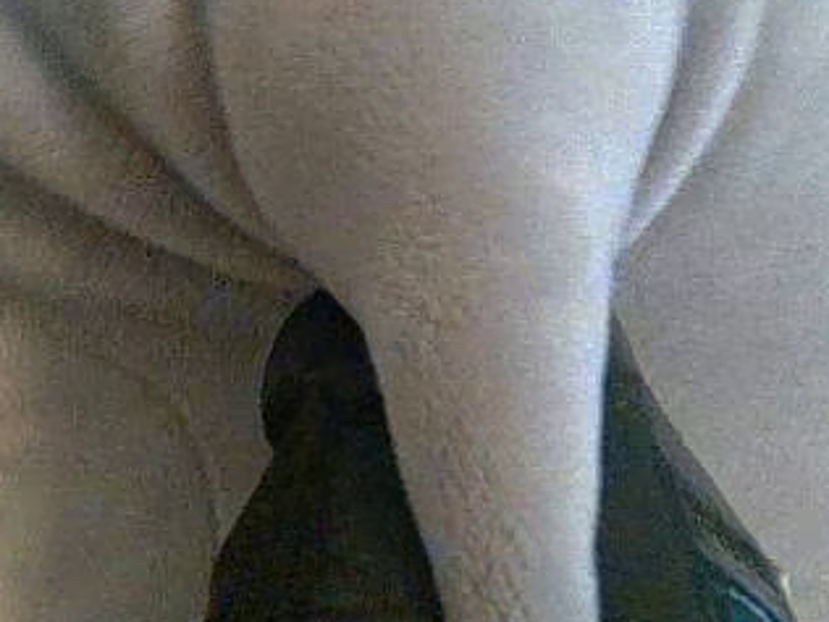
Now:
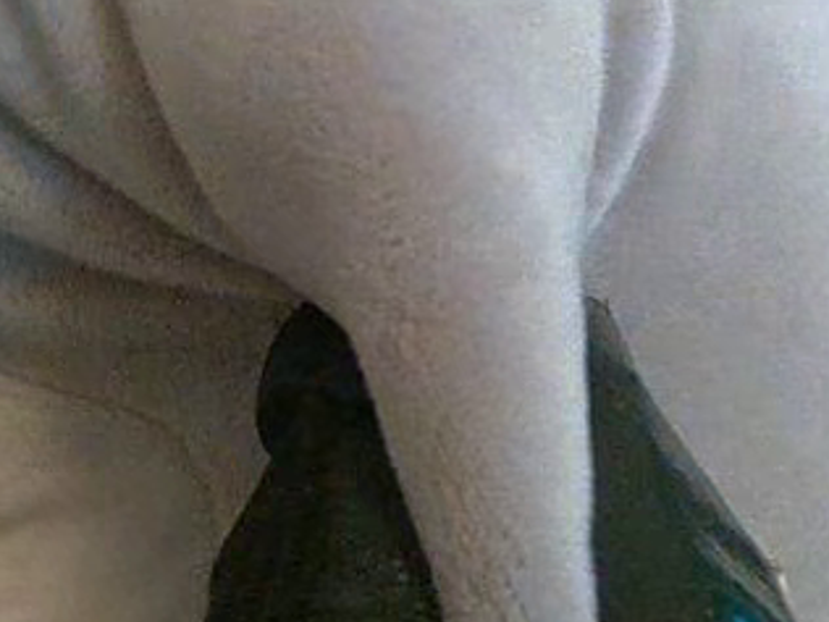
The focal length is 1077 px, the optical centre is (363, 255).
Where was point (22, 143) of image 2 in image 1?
moved
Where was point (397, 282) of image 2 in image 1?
moved
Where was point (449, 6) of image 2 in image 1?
moved
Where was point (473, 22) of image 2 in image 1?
moved
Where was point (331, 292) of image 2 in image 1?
moved
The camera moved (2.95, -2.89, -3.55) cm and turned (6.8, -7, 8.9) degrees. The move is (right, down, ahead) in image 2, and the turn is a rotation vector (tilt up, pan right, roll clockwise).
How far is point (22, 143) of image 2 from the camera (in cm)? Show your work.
Same point in image 1: it moved, so can't triangulate
Estimated depth: about 9.4 cm
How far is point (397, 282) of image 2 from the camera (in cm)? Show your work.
Same point in image 1: it moved, so can't triangulate
Estimated depth: about 6.4 cm
